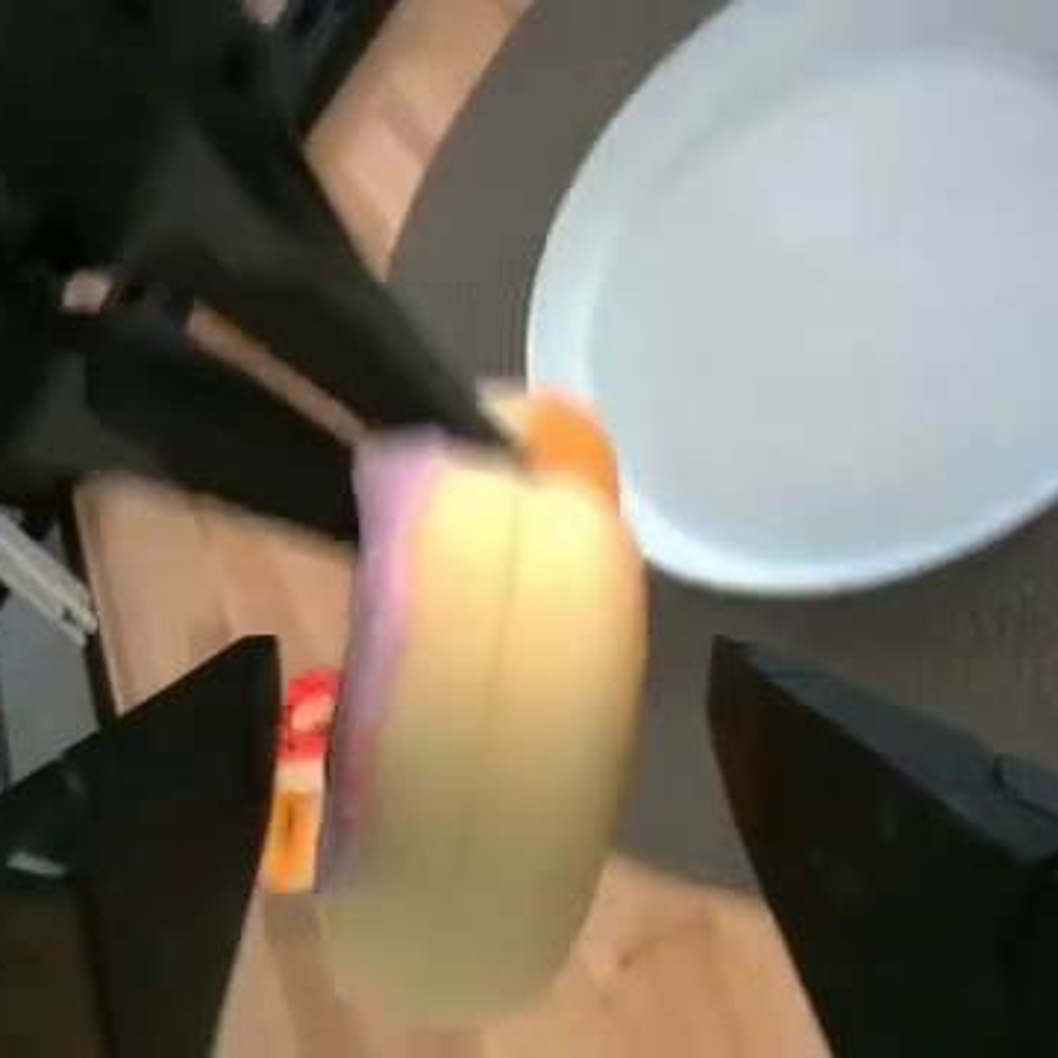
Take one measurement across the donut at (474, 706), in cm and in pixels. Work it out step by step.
Real span ≈ 2.9 cm
Opposite edges: (339, 696), (640, 724)
Span in the image = √((640 - 339)² + (724 - 696)²) = 302 px
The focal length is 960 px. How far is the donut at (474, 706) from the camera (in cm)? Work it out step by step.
Distance from the camera = focal length × real span / span in the image = 960 × 2.9 / 302 = 9.2 cm
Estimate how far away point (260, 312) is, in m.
0.110
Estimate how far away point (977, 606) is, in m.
0.219
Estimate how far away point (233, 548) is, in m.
0.454
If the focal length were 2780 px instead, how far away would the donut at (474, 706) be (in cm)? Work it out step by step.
Distance from the camera = focal length × real span / span in the image = 2780 × 2.9 / 302 = 26.7 cm
